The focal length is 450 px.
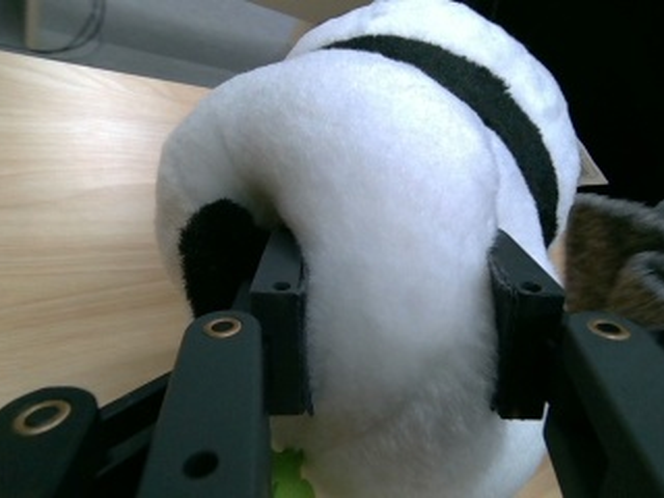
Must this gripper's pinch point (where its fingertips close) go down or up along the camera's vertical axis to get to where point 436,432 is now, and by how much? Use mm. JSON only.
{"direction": "down", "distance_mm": 32}

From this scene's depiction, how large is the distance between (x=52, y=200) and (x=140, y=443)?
21.2 cm

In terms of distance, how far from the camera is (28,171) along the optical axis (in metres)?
0.241

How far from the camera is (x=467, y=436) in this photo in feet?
0.276

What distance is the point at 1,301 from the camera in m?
0.192

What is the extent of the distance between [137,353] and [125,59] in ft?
5.344

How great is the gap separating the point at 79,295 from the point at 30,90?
15.8cm

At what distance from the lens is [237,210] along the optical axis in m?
0.106

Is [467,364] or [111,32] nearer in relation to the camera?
[467,364]

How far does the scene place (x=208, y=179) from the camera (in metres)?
0.102

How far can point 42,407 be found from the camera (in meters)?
0.063

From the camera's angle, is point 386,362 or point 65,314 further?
point 65,314

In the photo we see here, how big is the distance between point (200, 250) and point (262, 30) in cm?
215.4

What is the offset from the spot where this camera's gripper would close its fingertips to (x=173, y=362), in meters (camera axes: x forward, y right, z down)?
(0.098, -0.085, 0.050)

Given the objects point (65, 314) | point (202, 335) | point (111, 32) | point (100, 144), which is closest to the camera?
point (202, 335)

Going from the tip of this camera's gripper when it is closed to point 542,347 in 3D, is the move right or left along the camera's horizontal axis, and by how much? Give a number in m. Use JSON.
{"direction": "right", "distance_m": 0.025}

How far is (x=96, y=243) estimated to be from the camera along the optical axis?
0.231 m

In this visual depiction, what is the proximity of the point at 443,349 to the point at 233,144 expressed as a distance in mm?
59

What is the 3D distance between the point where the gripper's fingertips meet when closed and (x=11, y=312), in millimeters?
168

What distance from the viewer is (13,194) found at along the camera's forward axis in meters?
0.228

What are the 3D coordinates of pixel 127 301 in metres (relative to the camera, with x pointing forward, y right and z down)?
(0.218, -0.098, 0.026)

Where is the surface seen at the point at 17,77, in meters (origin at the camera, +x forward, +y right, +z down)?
(0.284, -0.197, -0.107)

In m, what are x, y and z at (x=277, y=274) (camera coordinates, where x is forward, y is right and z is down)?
(0.083, -0.010, 0.005)

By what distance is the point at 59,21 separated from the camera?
1348 mm

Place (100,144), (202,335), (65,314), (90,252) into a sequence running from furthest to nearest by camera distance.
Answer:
1. (100,144)
2. (90,252)
3. (65,314)
4. (202,335)

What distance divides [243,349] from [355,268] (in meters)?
0.026

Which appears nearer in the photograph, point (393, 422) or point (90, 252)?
point (393, 422)
